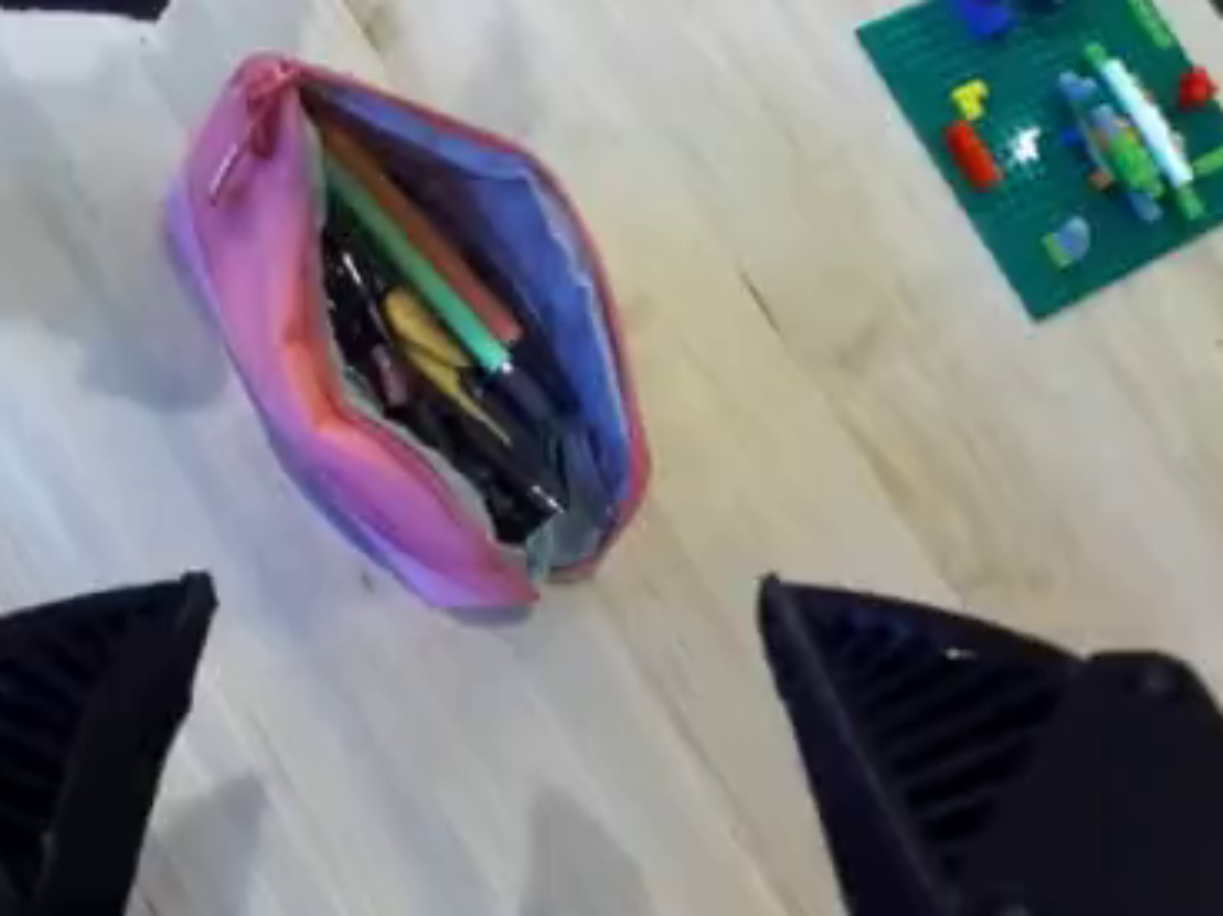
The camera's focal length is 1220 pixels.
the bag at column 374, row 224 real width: 0.126m
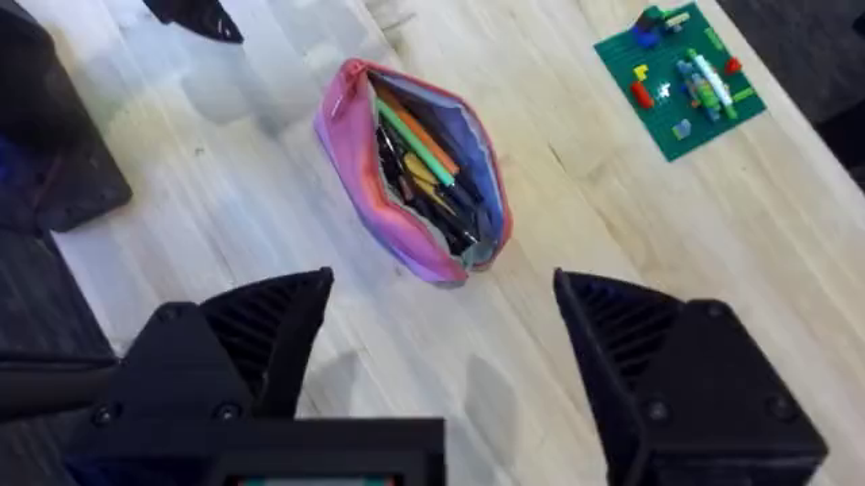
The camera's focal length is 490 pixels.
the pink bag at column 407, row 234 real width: 0.125m
